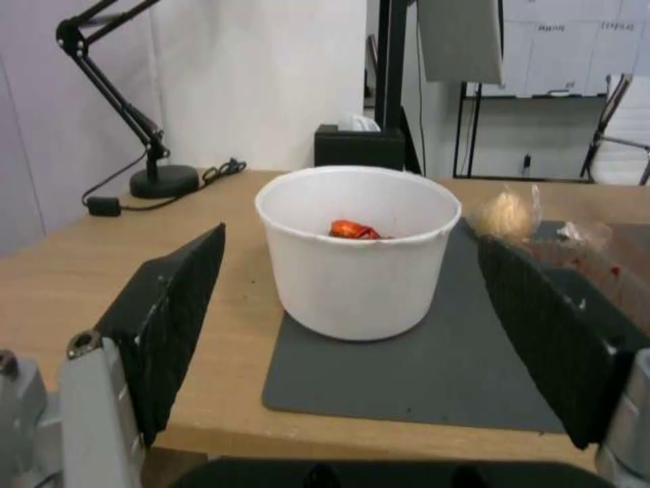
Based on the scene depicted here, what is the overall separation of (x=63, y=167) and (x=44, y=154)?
5.4 centimetres

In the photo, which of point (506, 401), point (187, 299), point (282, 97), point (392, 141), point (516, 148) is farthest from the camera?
point (516, 148)

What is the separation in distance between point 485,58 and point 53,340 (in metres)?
1.899

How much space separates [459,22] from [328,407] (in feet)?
6.024

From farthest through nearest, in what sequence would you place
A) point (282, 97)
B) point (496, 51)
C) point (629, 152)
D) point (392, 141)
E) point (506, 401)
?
1. point (629, 152)
2. point (496, 51)
3. point (282, 97)
4. point (392, 141)
5. point (506, 401)

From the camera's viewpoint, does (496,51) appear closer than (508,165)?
Yes

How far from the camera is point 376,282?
29.9 cm

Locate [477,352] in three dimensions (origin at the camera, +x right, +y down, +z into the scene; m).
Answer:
(0.152, 0.079, 0.324)

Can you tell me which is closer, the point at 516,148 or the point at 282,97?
the point at 282,97

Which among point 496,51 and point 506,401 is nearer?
point 506,401

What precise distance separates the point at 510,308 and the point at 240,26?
847 mm

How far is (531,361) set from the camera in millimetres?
96

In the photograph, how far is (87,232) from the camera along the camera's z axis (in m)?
0.548

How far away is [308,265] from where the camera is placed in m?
0.305

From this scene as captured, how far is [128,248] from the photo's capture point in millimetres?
505

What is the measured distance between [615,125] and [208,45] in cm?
252.9

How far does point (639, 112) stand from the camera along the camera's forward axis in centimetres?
212.2

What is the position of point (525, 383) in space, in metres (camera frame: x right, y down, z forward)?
(0.180, 0.093, 0.291)

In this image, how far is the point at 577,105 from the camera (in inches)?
107.75

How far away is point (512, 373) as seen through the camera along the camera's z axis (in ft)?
0.989

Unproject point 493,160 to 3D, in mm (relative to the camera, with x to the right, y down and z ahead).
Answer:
(1521, -573, 2922)

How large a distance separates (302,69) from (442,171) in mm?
2486

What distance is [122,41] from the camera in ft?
2.595
